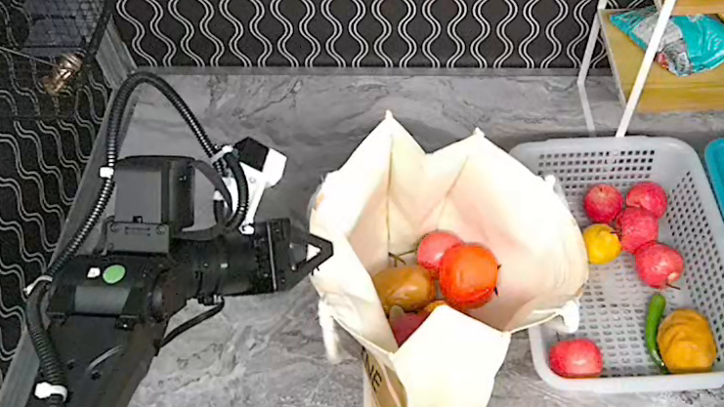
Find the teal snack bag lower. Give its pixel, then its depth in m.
(680, 45), 1.007 m
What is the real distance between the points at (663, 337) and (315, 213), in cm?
46.0
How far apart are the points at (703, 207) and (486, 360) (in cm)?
44.2
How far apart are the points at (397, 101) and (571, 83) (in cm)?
29.3
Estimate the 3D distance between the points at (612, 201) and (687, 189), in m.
0.10
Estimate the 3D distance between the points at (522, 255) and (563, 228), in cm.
7.4
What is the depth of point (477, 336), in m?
0.64
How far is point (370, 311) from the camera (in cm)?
73.7
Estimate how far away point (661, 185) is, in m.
1.03
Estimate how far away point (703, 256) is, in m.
0.94
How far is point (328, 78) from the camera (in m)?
1.22
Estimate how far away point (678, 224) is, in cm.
99.9
